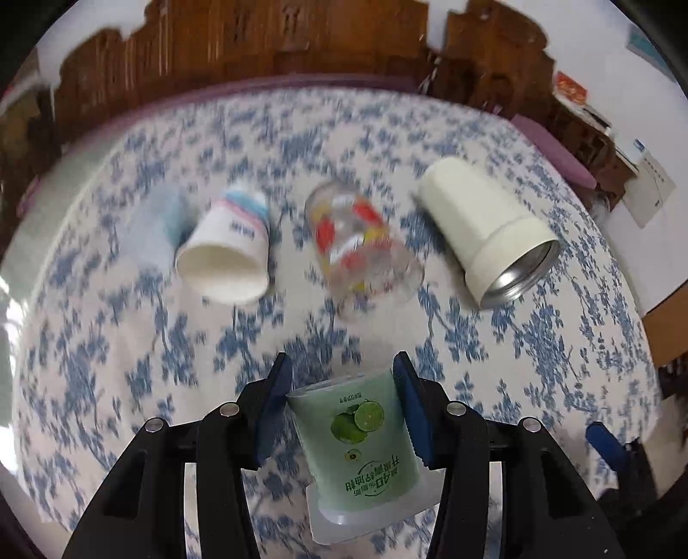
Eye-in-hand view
Query: Is distance camera to the cream steel-lined cup at pixel x=486, y=231 smaller than 80 mm? True or false?
Result: False.
Query: depth of the lime label at pixel x=359, y=438
[millimeters]
Result: 86 mm.
Query: How far is it from the paper cup at pixel x=227, y=253 over to the cream steel-lined cup at pixel x=486, y=231, in millimeters?
Result: 185 mm.
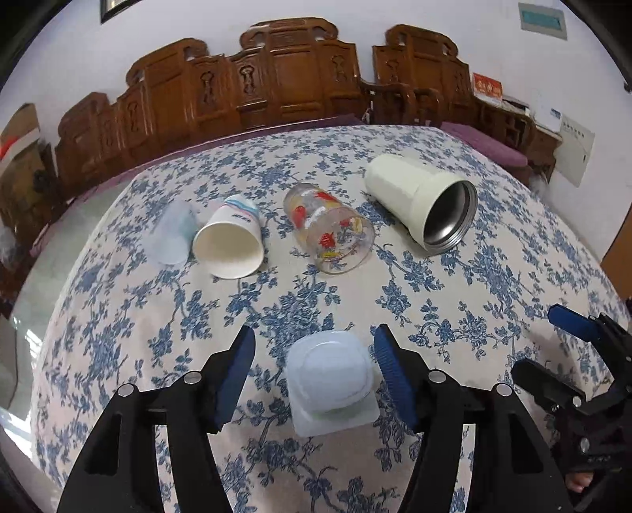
Query: Is distance camera to the paper cup at pixel x=231, y=245 smaller than 520 mm? True or false?
Result: True.
Query: depth of the spot at pixel x=140, y=355
[millimeters]
Result: 187 mm.
Query: How far is it from the green yogurt cup at pixel x=330, y=381 over to the spot at pixel x=169, y=273, in millimeters?
Result: 247 mm.
